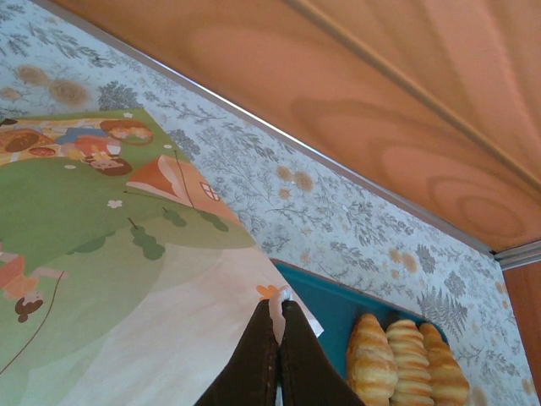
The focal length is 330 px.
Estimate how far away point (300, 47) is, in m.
0.486
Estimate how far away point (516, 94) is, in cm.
50.4
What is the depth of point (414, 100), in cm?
53.8
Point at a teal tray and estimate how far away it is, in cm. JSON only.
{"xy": [336, 304], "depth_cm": 47.7}
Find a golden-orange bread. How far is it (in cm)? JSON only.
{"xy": [373, 374], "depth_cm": 40.4}
